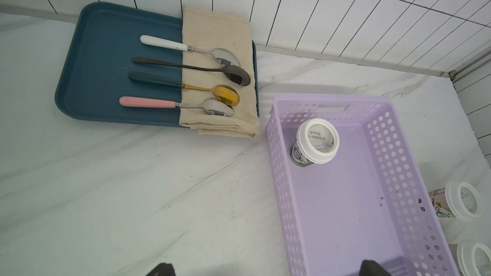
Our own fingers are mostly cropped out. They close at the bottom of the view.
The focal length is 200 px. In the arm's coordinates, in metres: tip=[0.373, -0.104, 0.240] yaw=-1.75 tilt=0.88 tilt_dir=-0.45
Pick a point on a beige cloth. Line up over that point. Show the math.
Beige cloth: pixel (211, 30)
Where the gripper would land: (214, 248)
Offset right in the image ≈ -0.037 m
Offset up in the image ≈ 0.368 m
Image right, in the arm's axes = (cos(yaw), sin(yaw)) = (cos(-1.75), sin(-1.75)) = (-0.178, -0.984)
Image up, in the arm's axes = (-sin(yaw), cos(yaw)) = (0.984, -0.178)
Move = offset right · image right + offset up · image up = -0.037 · (-0.178, -0.984) + 0.368 · (0.984, -0.178) = (0.369, -0.029) m
New position = tip + move = (0.373, -0.104) + (0.369, -0.029) = (0.742, -0.133) m
Length of the move = √(0.369² + (-0.029)²) = 0.370 m
Lined up before moving (within 0.02 m)? 0.370 ≥ 0.02, so no
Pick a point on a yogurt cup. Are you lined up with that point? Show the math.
Yogurt cup: pixel (315, 146)
Where the gripper would land: (214, 248)
Offset right in the image ≈ 0.140 m
Offset up in the image ≈ 0.142 m
Image right, in the arm's axes = (cos(yaw), sin(yaw)) = (cos(-1.75), sin(-1.75)) = (-0.178, -0.984)
Image up, in the arm's axes = (-sin(yaw), cos(yaw)) = (0.984, -0.178)
Move = offset right · image right + offset up · image up = 0.140 · (-0.178, -0.984) + 0.142 · (0.984, -0.178) = (0.115, -0.163) m
New position = tip + move = (0.373, -0.104) + (0.115, -0.163) = (0.488, -0.267) m
Length of the move = √(0.115² + (-0.163)²) = 0.199 m
Lined up (within 0.02 m)? 0.199 ≥ 0.02, so no
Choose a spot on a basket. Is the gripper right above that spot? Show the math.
Basket: pixel (356, 210)
Where the gripper would land: (214, 248)
Offset right in the image ≈ 0.261 m
Offset up in the image ≈ 0.061 m
Image right, in the arm's axes = (cos(yaw), sin(yaw)) = (cos(-1.75), sin(-1.75)) = (-0.178, -0.984)
Image up, in the arm's axes = (-sin(yaw), cos(yaw)) = (0.984, -0.178)
Move = offset right · image right + offset up · image up = 0.261 · (-0.178, -0.984) + 0.061 · (0.984, -0.178) = (0.014, -0.268) m
New position = tip + move = (0.373, -0.104) + (0.014, -0.268) = (0.387, -0.372) m
Length of the move = √(0.014² + (-0.268)²) = 0.268 m
Lined up (within 0.02 m)? 0.268 ≥ 0.02, so no
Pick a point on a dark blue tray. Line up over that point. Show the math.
Dark blue tray: pixel (94, 81)
Where the gripper would land: (214, 248)
Offset right in the image ≈ -0.210 m
Offset up in the image ≈ 0.236 m
Image right, in the arm's axes = (cos(yaw), sin(yaw)) = (cos(-1.75), sin(-1.75)) = (-0.178, -0.984)
Image up, in the arm's axes = (-sin(yaw), cos(yaw)) = (0.984, -0.178)
Move = offset right · image right + offset up · image up = -0.210 · (-0.178, -0.984) + 0.236 · (0.984, -0.178) = (0.270, 0.165) m
New position = tip + move = (0.373, -0.104) + (0.270, 0.165) = (0.643, 0.061) m
Length of the move = √(0.270² + 0.165²) = 0.316 m
Lined up before moving (within 0.02 m)? 0.316 ≥ 0.02, so no
